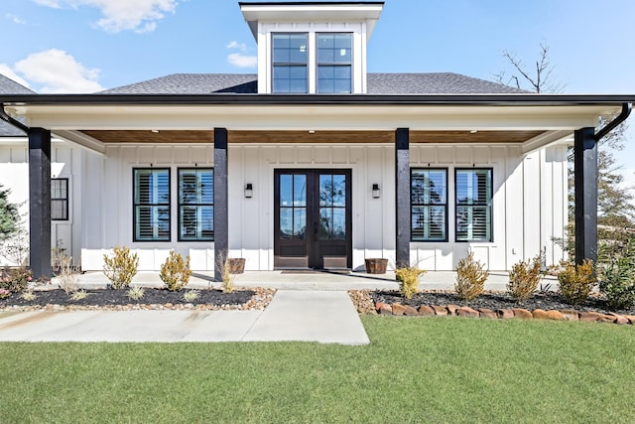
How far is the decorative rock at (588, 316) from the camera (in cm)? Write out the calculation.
Edges: (578, 316), (599, 316)
Actual span ≈ 26.9 cm
Span in pixels = 599 − 578 = 21 px
Focal length ≈ 350 px
Distance = focal length × actual span ÷ span in pixels = 350 × 26.9 ÷ 21 = 448.3 cm
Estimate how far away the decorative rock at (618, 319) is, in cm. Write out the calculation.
Edges: (607, 316), (629, 321)
Actual span ≈ 28.0 cm
Span in pixels = √((629 − 607)² + (321 − 316)²) = 23 px
Distance = focal length × actual span ÷ span in pixels = 350 × 28.0 ÷ 23 = 426.1 cm
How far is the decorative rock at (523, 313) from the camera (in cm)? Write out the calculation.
Edges: (513, 312), (532, 314)
Actual span ≈ 26.3 cm
Span in pixels = √((532 − 513)² + (314 − 312)²) = 19 px
Distance = focal length × actual span ÷ span in pixels = 350 × 26.3 ÷ 19 = 484.5 cm
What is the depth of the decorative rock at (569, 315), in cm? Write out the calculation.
Edges: (560, 311), (578, 312)
Actual span ≈ 24.2 cm
Span in pixels = √((578 − 560)² + (312 − 311)²) = 18 px
Distance = focal length × actual span ÷ span in pixels = 350 × 24.2 ÷ 18 = 470.6 cm
